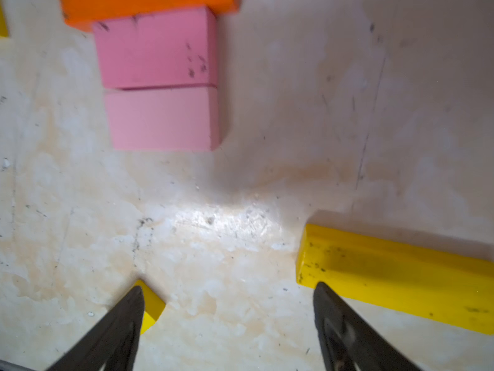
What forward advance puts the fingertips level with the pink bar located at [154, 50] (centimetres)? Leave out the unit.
5.2
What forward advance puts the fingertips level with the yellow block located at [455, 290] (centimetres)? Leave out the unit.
0.6
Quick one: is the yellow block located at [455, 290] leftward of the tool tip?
nope
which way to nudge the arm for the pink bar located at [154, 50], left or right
left
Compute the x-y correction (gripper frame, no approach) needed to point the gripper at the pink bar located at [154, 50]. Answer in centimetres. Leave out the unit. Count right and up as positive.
-3.5, 9.6
